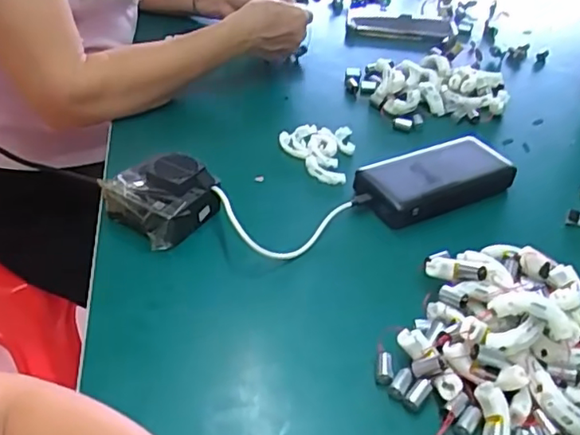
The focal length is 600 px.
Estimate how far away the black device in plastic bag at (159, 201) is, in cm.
51.9
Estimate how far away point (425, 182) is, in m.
0.569
